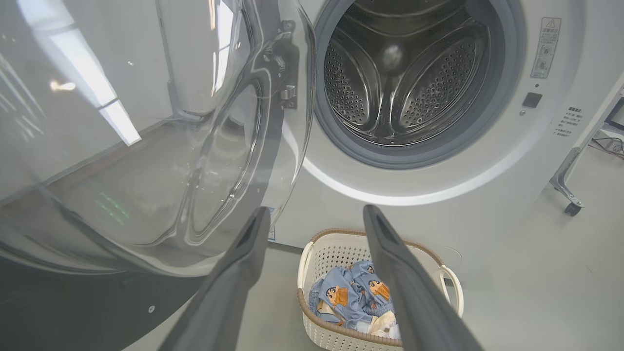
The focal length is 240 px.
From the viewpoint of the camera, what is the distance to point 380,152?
0.46 m

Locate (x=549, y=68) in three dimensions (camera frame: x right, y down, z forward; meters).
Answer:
(0.335, -0.167, 0.321)

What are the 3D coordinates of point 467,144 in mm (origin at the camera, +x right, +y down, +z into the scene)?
(272, -74, 414)

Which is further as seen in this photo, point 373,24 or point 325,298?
point 325,298

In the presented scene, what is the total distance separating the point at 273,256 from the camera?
60.5cm

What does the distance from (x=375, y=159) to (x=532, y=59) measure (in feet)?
0.88

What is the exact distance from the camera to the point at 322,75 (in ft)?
1.25

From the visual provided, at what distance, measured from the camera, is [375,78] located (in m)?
0.39

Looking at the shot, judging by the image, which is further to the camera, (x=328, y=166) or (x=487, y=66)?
(x=328, y=166)

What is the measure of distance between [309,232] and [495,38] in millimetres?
485

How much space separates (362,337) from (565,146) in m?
0.44

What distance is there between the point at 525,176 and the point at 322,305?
0.44 meters

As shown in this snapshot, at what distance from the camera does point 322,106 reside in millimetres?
415

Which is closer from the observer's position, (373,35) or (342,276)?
(373,35)

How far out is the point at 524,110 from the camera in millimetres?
362

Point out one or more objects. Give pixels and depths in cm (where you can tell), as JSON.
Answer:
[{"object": "blue cartoon clothes", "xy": [348, 295], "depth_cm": 48.1}, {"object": "basket", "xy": [312, 312]}]

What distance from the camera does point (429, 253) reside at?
498 mm

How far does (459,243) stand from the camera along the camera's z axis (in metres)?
0.51
